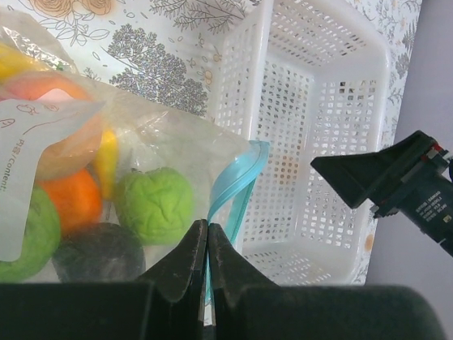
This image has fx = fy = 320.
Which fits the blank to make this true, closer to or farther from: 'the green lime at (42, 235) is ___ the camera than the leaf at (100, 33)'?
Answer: closer to
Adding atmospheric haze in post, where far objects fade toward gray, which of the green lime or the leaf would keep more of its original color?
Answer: the green lime
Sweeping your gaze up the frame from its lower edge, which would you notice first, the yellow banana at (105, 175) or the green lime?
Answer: the green lime
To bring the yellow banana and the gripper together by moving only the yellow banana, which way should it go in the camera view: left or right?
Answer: right
